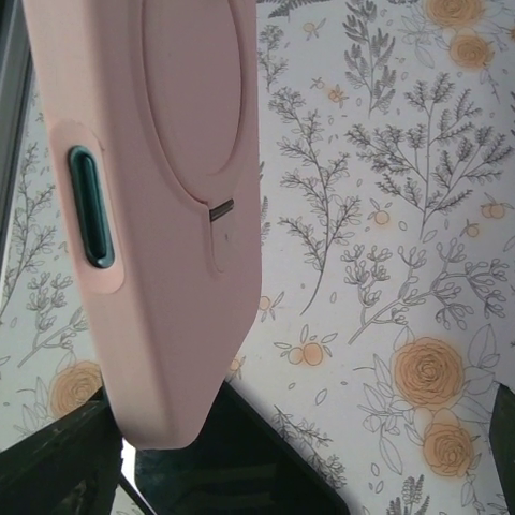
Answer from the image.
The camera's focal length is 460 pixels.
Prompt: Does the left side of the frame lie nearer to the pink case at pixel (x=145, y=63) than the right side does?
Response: Yes

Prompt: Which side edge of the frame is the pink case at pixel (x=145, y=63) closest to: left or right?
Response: Left

